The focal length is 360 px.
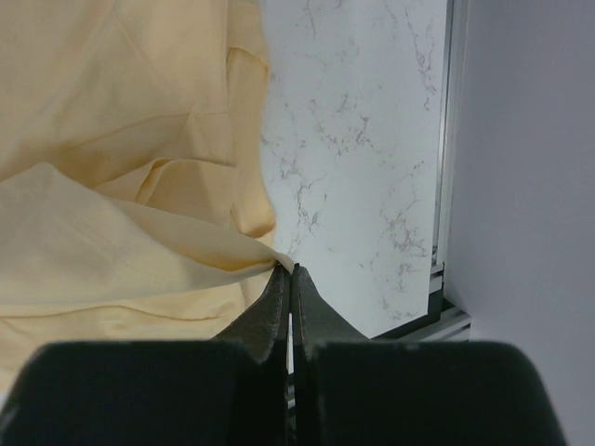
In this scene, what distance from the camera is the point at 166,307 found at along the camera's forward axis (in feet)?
0.818

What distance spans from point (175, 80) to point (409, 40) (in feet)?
0.664

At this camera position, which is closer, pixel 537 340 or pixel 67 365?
pixel 67 365

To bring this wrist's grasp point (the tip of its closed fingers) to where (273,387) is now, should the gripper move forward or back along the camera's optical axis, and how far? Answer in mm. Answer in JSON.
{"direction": "back", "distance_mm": 98}

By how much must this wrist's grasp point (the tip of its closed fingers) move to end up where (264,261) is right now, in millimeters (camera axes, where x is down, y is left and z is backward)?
(-5, 11, -4)

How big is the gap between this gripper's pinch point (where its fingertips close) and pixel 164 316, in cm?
14.2

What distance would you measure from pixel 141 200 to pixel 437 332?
1.338ft

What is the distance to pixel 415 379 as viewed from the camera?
0.105 ft

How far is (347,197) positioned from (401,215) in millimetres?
73

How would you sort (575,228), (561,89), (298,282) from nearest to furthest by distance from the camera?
(298,282)
(561,89)
(575,228)

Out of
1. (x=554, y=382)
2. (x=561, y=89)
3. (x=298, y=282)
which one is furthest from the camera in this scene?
(x=554, y=382)

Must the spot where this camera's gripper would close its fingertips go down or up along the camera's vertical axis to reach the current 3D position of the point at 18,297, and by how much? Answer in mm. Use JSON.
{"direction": "down", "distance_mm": 21}

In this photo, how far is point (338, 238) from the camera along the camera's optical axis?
35.4 cm

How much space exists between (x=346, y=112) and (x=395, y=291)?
21.4cm

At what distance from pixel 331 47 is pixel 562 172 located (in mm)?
244

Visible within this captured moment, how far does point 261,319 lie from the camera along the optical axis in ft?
0.301

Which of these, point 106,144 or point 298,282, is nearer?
point 298,282

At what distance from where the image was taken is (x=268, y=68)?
266 millimetres

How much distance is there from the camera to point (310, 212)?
1.085ft

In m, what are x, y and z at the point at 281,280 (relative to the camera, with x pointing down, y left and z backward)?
(0.020, 0.005, -0.128)

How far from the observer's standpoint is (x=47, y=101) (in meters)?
0.222

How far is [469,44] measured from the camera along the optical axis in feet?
1.251

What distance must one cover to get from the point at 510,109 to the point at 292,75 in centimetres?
23.4

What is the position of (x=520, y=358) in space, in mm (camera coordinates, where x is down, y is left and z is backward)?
(13, -21, -34)

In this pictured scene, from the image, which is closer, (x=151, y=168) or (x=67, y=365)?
(x=67, y=365)

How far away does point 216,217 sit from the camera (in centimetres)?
28.5

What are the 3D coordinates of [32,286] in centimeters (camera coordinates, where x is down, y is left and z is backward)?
(3.5, 14.7, -20.1)
